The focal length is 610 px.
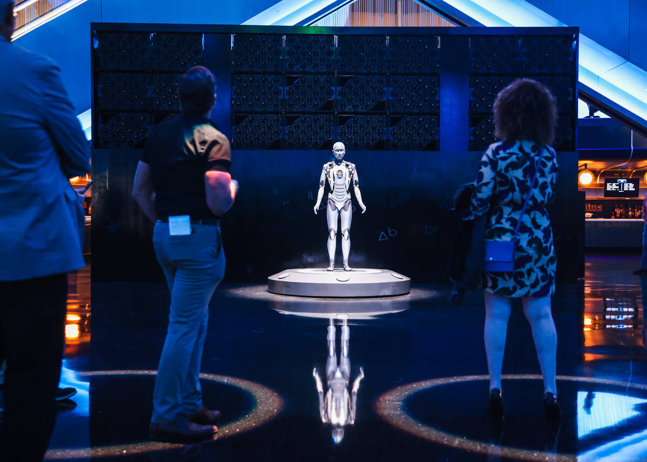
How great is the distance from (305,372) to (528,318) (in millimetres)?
1414

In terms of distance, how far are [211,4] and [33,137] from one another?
444 inches

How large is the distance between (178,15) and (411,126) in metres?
5.69

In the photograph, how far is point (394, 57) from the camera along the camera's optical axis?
903 centimetres

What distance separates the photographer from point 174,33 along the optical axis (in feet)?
29.3

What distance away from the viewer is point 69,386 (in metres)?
3.37

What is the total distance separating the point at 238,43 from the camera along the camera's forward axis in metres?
8.98

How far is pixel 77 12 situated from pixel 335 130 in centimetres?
655

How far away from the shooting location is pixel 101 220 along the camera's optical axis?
29.5ft

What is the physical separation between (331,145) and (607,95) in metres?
5.11

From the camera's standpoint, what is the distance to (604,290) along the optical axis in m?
8.28

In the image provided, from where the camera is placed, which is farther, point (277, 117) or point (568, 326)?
point (277, 117)

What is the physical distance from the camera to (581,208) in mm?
9516

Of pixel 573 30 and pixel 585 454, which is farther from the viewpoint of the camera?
pixel 573 30

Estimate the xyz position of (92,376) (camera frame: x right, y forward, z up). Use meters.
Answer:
(-1.36, 3.59, -0.86)

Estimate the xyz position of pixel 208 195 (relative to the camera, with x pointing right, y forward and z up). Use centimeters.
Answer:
(-46, 243, 14)

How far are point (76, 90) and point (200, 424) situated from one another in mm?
11092

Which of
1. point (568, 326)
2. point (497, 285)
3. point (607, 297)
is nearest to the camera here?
point (497, 285)

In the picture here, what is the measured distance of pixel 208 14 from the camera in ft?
39.8

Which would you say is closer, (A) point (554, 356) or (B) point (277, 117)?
(A) point (554, 356)

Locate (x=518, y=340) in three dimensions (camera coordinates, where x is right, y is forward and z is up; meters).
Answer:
(1.51, 4.71, -0.85)

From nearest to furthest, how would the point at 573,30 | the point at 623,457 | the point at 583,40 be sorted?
the point at 623,457 < the point at 573,30 < the point at 583,40

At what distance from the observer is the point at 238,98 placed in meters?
9.02
